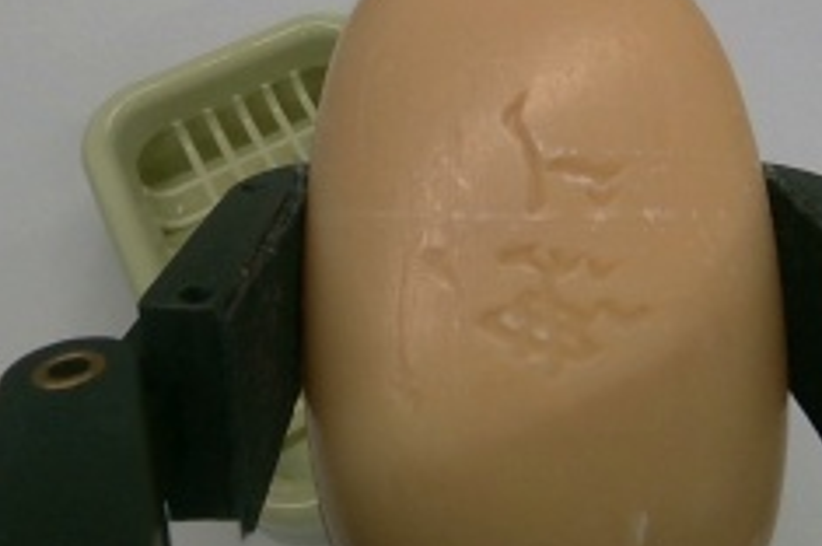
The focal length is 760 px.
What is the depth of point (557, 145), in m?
0.080
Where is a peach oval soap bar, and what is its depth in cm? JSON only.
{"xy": [543, 330], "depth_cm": 7.5}
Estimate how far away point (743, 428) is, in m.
0.077
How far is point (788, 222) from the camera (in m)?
0.087
